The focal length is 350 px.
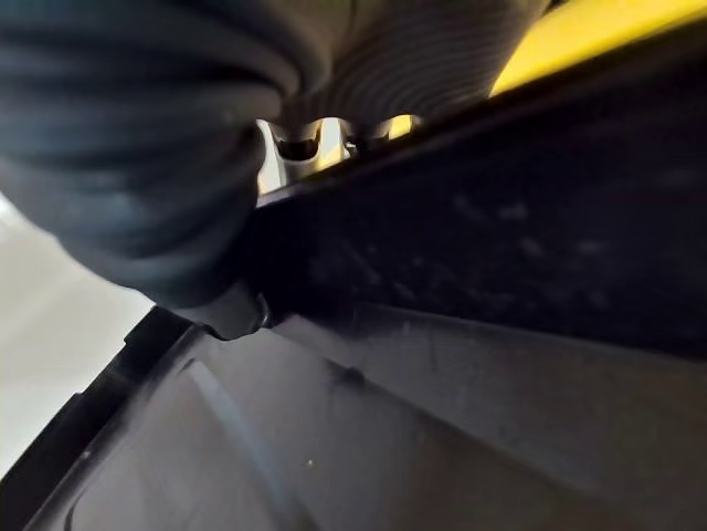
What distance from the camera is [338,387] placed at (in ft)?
0.24

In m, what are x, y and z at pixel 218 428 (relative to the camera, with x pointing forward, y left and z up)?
(0.097, 0.033, -0.040)

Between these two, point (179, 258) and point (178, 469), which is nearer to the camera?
point (179, 258)

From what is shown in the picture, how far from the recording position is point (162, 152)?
49 mm

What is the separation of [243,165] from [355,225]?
22mm

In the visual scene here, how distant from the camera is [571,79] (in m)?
0.03

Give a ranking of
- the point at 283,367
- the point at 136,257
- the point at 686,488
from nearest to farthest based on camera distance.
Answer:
the point at 686,488
the point at 136,257
the point at 283,367

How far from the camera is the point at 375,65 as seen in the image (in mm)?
67

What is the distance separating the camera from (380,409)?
0.06m

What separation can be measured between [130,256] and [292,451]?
48 mm

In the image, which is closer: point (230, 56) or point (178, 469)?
point (230, 56)

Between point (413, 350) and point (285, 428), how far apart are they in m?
0.03

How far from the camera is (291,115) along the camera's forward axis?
0.08 meters

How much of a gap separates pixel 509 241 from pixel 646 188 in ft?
0.05

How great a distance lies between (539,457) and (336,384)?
0.04 metres

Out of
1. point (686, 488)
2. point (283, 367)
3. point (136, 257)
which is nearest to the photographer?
point (686, 488)

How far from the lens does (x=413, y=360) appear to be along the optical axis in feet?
0.21

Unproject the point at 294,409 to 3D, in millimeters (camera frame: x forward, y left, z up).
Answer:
(78, 10, -29)

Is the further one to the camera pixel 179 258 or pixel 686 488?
pixel 179 258

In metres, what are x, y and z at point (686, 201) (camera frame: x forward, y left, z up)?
(0.032, -0.033, 0.008)

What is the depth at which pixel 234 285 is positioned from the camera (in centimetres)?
8.4

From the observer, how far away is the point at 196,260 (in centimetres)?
6.8

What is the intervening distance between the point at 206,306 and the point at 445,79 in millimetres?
72
